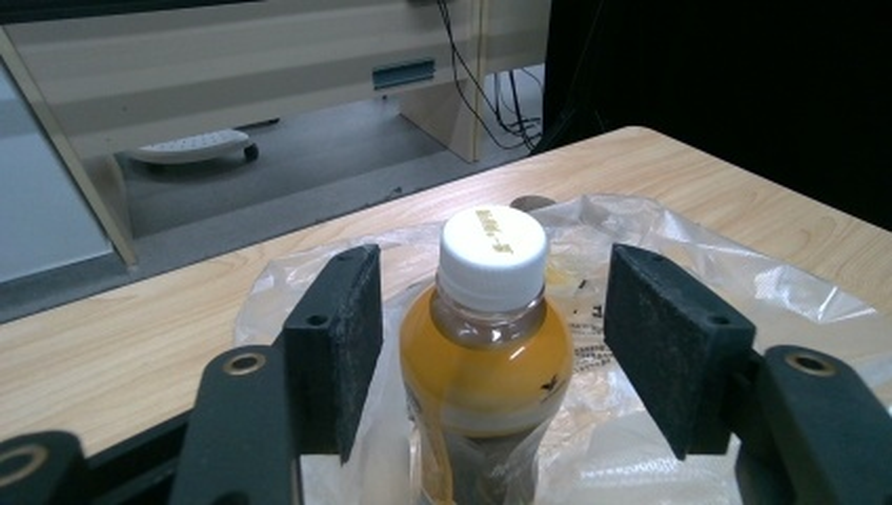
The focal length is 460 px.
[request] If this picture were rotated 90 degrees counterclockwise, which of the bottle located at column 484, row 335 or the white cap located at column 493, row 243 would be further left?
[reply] the white cap
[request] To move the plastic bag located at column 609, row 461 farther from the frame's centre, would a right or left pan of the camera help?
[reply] left
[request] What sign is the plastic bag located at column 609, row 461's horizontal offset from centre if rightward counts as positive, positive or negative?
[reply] positive
